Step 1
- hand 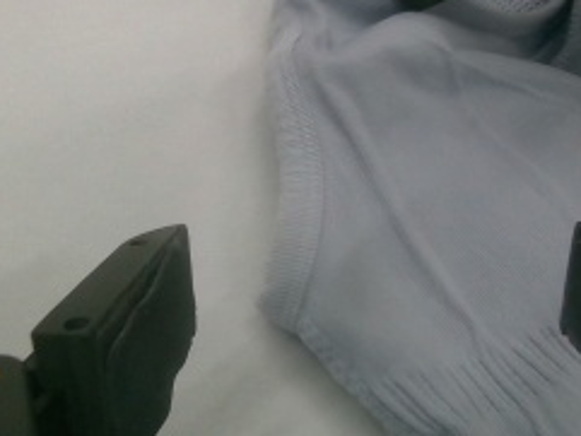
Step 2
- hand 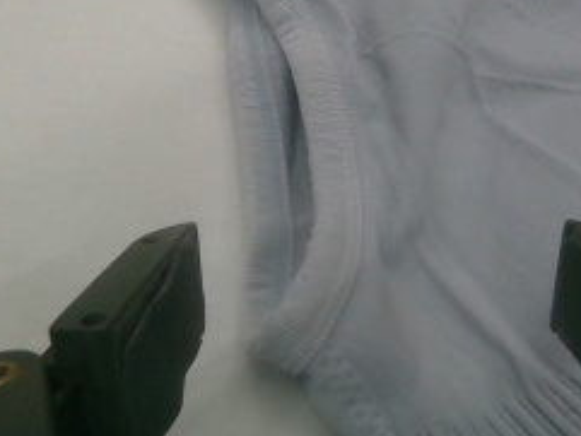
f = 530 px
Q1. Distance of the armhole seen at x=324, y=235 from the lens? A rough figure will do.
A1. 13 cm.

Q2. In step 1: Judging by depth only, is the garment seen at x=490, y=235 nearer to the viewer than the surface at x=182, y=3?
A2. Yes.

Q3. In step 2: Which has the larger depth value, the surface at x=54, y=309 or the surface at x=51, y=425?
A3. The surface at x=54, y=309.

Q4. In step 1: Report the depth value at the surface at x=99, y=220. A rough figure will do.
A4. 16 cm.

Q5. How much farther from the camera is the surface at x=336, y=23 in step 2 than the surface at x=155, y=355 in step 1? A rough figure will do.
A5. 10 cm.

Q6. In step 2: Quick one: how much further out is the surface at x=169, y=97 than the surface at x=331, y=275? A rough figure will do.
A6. 6 cm.

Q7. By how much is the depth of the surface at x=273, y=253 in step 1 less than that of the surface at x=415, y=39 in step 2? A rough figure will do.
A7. 5 cm.

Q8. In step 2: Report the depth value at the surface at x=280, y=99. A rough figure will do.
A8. 17 cm.

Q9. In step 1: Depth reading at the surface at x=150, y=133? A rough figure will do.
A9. 18 cm.

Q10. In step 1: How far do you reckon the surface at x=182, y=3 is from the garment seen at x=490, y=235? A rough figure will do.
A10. 15 cm.

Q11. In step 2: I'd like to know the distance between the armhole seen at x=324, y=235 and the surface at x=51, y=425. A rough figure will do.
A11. 8 cm.

